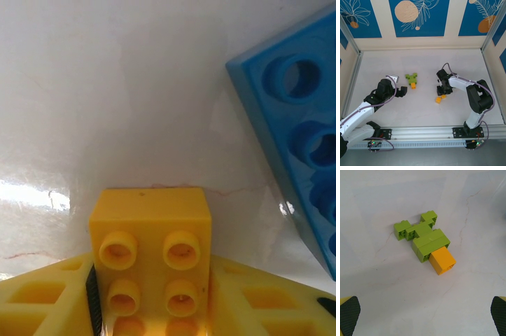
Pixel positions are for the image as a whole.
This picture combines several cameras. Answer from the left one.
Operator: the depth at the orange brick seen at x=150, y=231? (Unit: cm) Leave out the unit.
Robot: 7.0
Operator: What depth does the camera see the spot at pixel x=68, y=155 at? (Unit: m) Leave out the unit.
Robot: 0.084
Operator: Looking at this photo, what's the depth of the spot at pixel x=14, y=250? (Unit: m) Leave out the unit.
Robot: 0.097
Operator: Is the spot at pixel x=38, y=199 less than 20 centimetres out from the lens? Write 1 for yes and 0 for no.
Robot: 1
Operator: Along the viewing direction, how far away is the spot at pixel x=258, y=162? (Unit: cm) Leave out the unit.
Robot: 8.4
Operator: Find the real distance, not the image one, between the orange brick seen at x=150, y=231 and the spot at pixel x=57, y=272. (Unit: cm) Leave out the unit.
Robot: 2.9
